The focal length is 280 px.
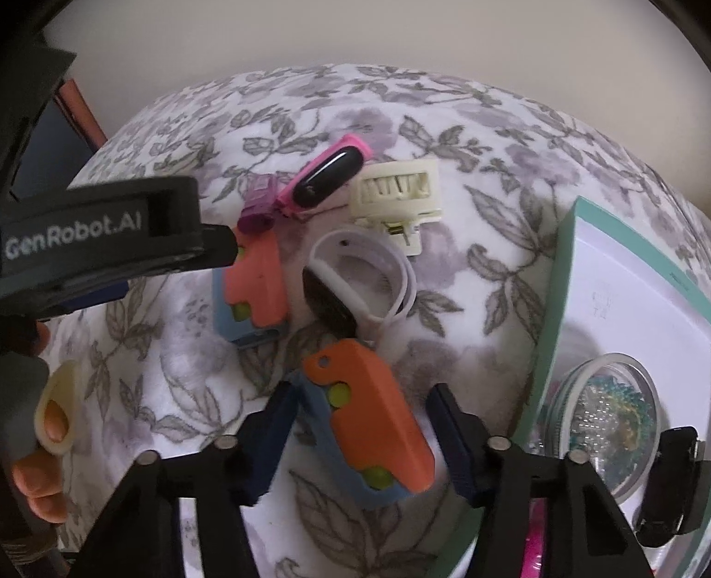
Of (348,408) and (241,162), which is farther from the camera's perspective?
(241,162)

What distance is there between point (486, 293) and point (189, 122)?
437 millimetres

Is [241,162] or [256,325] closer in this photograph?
[256,325]

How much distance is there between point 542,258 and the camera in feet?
0.480

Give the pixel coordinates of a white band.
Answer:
(369, 274)

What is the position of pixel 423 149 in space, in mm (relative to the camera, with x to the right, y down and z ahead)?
(52, -109, 198)

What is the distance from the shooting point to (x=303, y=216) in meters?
0.178

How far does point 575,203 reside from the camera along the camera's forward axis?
128 millimetres

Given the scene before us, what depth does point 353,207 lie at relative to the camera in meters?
0.152

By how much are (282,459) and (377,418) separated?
5.9 centimetres

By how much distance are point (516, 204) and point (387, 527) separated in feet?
0.666

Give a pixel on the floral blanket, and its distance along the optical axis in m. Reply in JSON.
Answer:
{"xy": [493, 140], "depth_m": 0.200}

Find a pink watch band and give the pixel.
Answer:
(329,179)

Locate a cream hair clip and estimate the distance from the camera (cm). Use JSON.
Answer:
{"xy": [401, 195], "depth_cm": 14.9}

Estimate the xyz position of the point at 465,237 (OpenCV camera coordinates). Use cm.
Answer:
(6.4, -3.1, 15.7)

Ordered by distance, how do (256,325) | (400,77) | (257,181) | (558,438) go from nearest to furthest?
(558,438) → (256,325) → (257,181) → (400,77)

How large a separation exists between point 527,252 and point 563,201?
0.070 m

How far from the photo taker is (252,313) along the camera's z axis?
0.129m

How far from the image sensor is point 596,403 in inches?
3.05

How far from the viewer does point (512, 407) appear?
0.367 ft

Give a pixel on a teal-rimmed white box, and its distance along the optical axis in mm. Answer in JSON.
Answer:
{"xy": [553, 311], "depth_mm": 114}

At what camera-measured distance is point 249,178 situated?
0.209m
